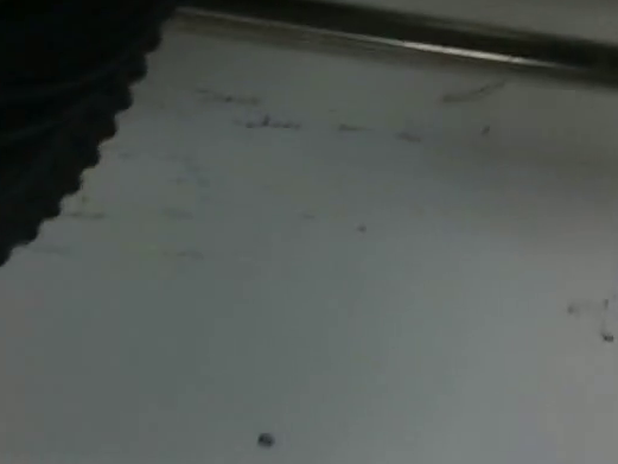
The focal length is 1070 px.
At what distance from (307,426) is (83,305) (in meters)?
0.069

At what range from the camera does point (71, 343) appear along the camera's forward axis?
0.287 m

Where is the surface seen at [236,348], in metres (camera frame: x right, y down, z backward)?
(-0.020, 0.032, -0.295)

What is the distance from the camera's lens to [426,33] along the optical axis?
32.7 cm

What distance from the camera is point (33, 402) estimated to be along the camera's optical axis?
0.921ft

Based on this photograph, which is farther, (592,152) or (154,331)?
(592,152)

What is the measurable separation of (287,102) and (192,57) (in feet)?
0.098

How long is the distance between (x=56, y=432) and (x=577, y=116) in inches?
7.21

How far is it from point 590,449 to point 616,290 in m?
0.050

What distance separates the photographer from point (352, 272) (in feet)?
1.010

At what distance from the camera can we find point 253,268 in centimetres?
30.2

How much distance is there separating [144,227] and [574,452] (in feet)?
0.461

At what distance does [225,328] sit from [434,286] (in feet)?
0.206

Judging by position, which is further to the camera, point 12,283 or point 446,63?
point 446,63

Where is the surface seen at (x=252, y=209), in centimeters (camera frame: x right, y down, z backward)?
(-1.6, -0.6, -30.6)

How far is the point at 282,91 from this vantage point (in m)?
0.316

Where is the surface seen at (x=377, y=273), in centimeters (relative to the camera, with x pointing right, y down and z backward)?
(2.0, 1.2, -30.9)

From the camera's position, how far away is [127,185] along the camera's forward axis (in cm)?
30.0

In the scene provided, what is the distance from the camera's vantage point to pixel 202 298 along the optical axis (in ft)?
0.973

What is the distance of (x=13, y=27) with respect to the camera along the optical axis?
168mm
